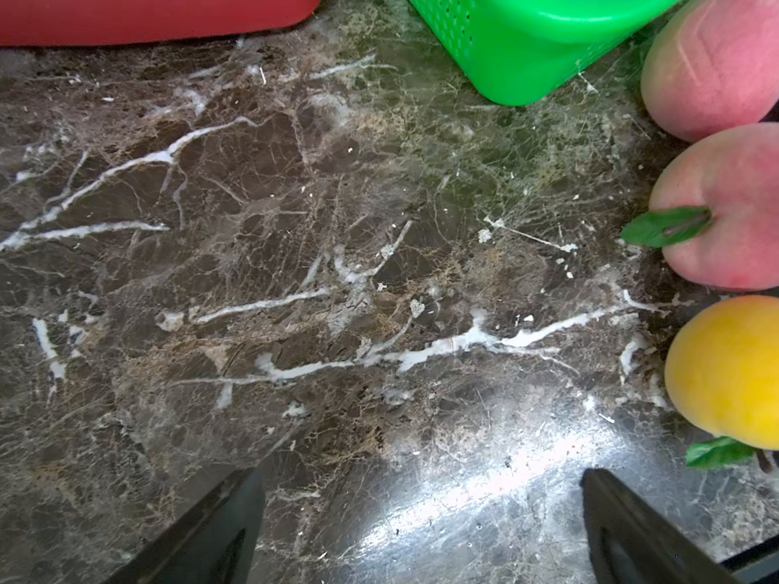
Which direction, left or right, aligns the end effector with the pink fuzzy peach at (767,174)? Tell me briefly. Answer: From the hand's current position, the pink fuzzy peach at (767,174) is to the right.
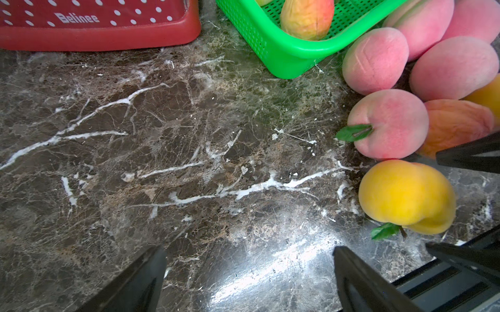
Which direction, left or right, aligns the end effector with the basket at (40,25)? Tell me briefly. Answer: From the hand's current position, the basket at (40,25) is to the left.
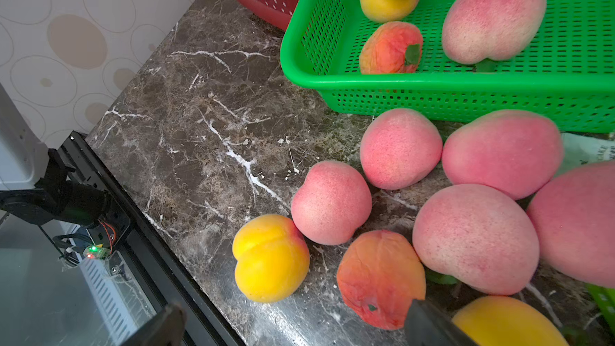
Which direction, left or right, aligns the end effector with the basket at (567,78)? Tell me briefly. Answer: From the hand's current position, the basket at (567,78) is to the right.
